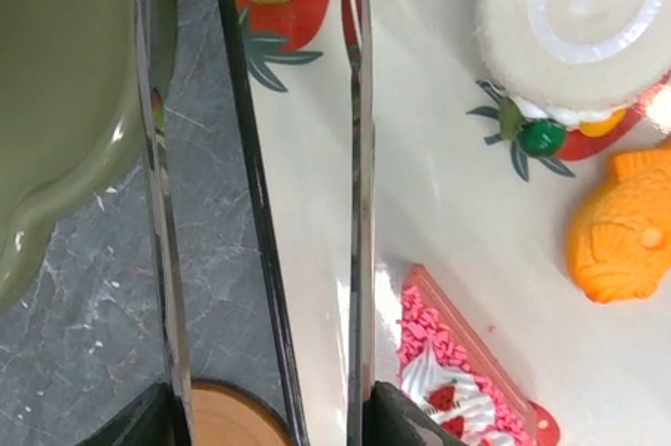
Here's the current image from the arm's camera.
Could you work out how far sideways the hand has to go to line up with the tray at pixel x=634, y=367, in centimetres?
12.6 cm right
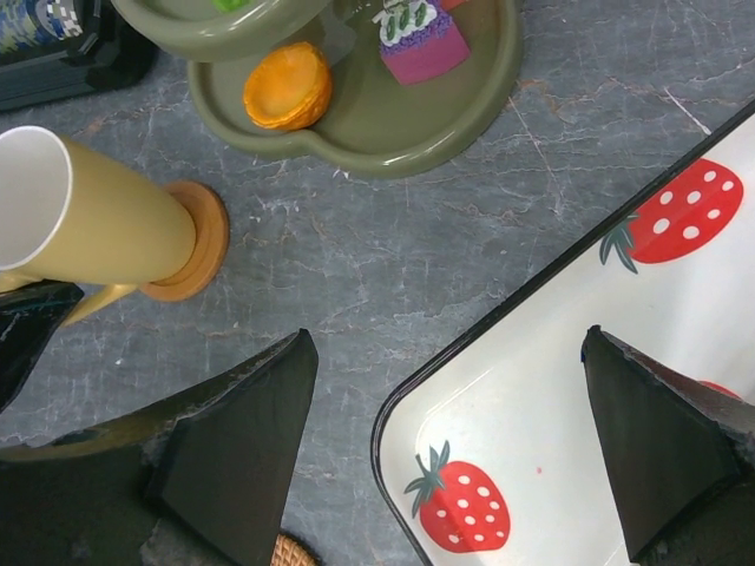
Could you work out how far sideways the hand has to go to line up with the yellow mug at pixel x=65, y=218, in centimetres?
19.8 cm left
